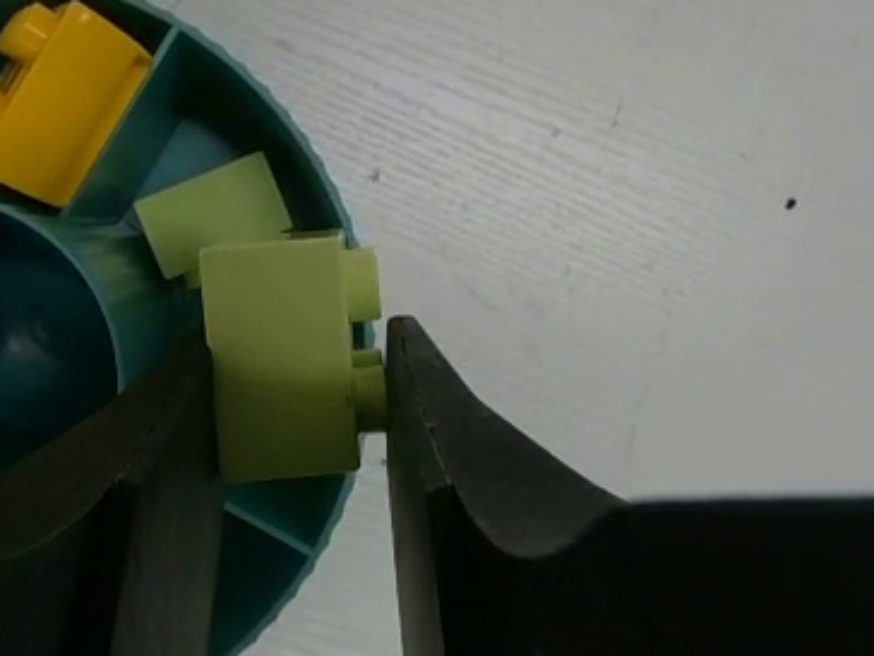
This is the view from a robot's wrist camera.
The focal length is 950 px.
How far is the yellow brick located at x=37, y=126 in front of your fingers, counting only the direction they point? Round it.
3 cm more.
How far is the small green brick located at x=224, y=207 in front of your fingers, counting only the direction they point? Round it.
5 cm more.
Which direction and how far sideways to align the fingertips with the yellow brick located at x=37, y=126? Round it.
About 5 cm left, I think.
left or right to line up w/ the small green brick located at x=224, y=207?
Hmm, left.
